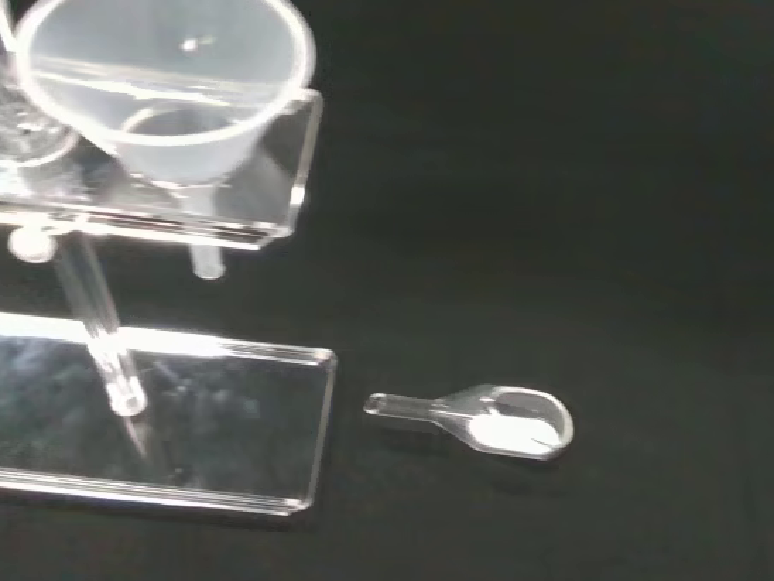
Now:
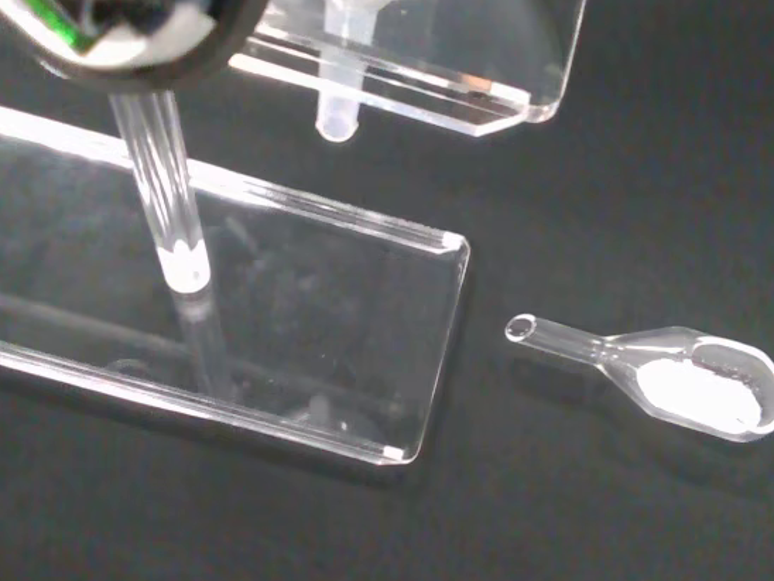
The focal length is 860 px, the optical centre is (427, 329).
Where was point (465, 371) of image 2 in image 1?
[341, 440]
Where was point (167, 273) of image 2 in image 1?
[113, 404]
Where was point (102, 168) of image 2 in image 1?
[63, 344]
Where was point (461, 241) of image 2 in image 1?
[329, 353]
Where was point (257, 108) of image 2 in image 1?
[172, 285]
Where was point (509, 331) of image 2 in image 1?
[367, 407]
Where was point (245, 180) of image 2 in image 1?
[164, 333]
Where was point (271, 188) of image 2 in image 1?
[184, 336]
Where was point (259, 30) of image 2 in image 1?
[136, 215]
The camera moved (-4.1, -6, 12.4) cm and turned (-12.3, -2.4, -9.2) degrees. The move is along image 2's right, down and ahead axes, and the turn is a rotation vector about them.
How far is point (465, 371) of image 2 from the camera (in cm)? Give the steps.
Match in image 1: (341, 440)
Lens distortion: small
With the camera's turn undone = (341, 440) rotated by (12.3, 2.4, 9.2) degrees = (376, 243)
Shift in y = 243 - 371 = -128 px
Pixels from centre = 243 - 329 = -86 px
Depth = (focal length * move down - pixels from centre * move ahead) / shift = (860 * (-6) - (-86) * 12.4) / (-128) = (-5160 - (-1066.4)) / (-128) = -4093.6 / (-128) = 32.0 cm
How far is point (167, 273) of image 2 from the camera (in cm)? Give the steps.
Match in image 1: (113, 404)
Lens distortion: small
With the camera's turn undone = (113, 404) rotated by (12.3, 2.4, 9.2) degrees = (157, 171)
Shift in y = 171 - 273 = -102 px
Pixels from centre = 171 - 329 = -158 px
Depth = (focal length * move down - pixels from centre * move ahead) / shift = (860 * (-6) - (-158) * 12.4) / (-102) = (-5160 - (-1959.2)) / (-102) = -3200.8 / (-102) = 31.4 cm
